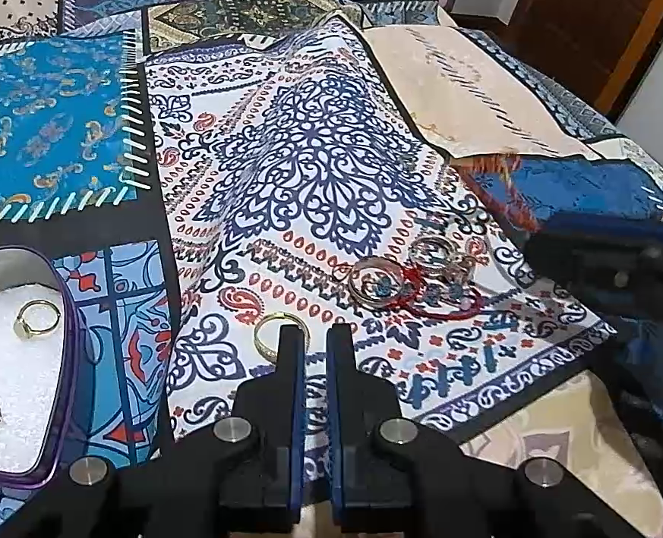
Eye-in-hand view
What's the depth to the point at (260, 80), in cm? It's about 30.4 centimetres away.
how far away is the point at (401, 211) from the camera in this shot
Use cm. Depth: 20.9 centimetres.
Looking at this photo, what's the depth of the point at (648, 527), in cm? Depth: 10.8 centimetres.
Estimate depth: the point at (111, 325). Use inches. It's 7.5 inches away.
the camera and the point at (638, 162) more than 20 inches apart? No.
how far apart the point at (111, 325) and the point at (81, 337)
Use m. It comes to 0.023 metres.
